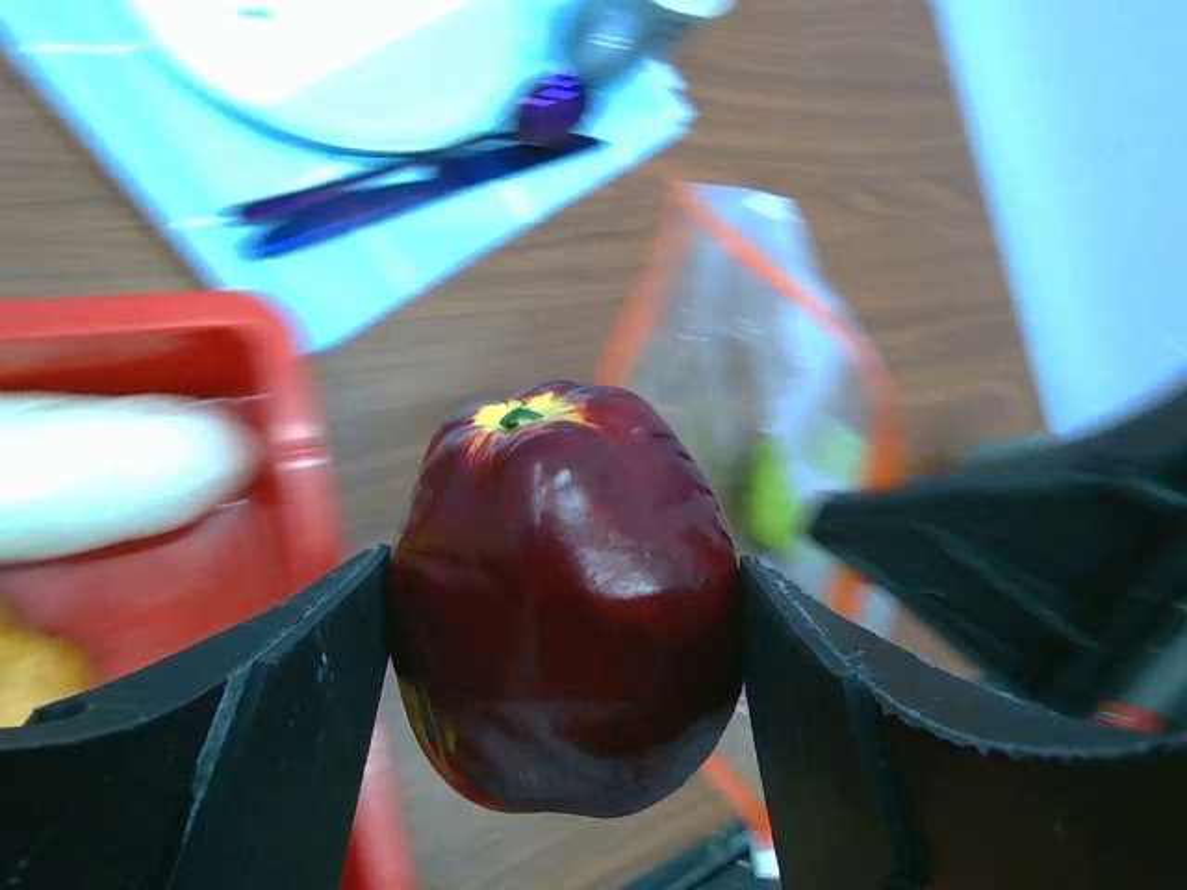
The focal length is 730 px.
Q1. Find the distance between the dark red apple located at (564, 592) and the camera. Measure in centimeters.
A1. 11.3 cm

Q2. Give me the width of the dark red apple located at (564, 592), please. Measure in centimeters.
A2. 6.4 cm

